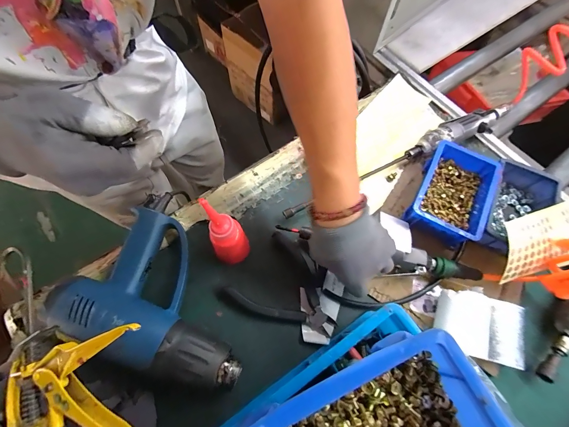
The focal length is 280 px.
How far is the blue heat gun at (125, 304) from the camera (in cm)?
35.8
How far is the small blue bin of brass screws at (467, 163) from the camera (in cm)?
44.6
